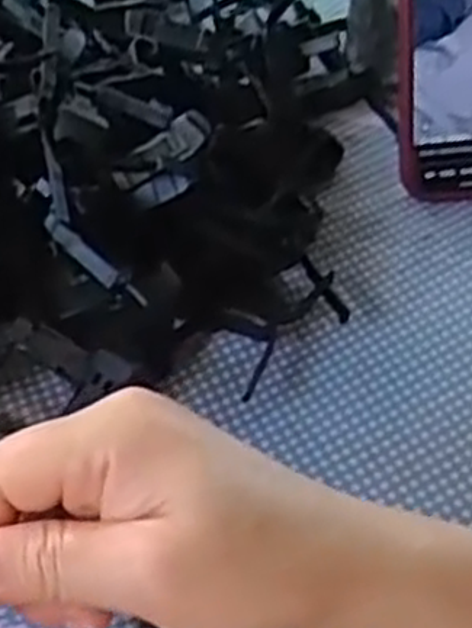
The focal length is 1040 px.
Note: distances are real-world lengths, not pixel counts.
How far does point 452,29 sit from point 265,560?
31.4cm

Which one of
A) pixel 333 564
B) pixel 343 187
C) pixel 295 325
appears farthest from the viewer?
pixel 343 187

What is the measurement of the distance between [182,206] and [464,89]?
0.153 m

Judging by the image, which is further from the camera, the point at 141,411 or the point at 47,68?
the point at 47,68

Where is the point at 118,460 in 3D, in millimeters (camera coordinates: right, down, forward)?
(-28, 35, 244)

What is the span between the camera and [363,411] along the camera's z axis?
410 mm

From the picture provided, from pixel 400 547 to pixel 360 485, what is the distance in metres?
0.124

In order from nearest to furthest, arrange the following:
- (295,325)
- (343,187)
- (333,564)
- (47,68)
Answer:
(333,564) → (47,68) → (295,325) → (343,187)

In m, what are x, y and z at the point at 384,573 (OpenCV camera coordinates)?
(0.037, 0.065, 0.258)

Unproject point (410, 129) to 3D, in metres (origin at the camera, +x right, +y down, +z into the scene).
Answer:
(0.078, -0.082, 0.491)

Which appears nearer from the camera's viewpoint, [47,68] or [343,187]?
[47,68]

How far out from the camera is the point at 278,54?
19.75 inches

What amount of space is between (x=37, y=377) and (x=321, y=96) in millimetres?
214

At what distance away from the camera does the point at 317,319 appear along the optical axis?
0.442 m

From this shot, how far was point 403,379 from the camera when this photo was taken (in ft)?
1.384

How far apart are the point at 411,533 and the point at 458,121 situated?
278 mm

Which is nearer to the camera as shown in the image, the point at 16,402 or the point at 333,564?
the point at 333,564

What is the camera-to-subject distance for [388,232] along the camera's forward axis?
19.09 inches

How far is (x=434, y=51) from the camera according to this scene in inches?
19.05

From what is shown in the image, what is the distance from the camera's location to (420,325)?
44.5cm

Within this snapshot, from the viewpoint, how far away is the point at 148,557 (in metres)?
0.232

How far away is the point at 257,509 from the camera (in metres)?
0.244
